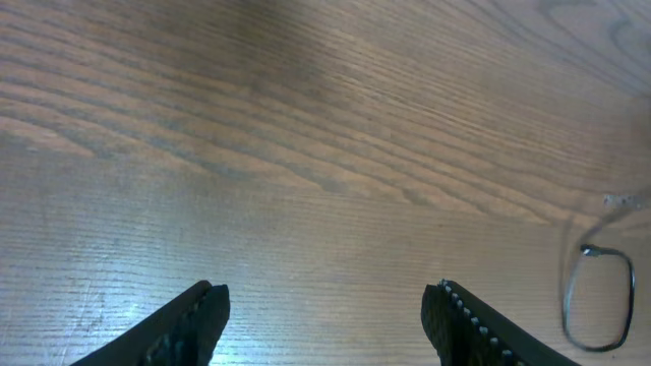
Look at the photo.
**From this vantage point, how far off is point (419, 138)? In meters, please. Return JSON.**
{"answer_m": 0.311}

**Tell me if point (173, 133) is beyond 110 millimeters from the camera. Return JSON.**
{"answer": true}

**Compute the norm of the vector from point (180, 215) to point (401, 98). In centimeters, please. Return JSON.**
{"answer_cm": 21.1}

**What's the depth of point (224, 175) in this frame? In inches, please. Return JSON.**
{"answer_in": 9.6}

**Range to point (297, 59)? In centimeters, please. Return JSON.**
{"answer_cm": 26.5}

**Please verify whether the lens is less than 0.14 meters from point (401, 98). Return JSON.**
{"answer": false}

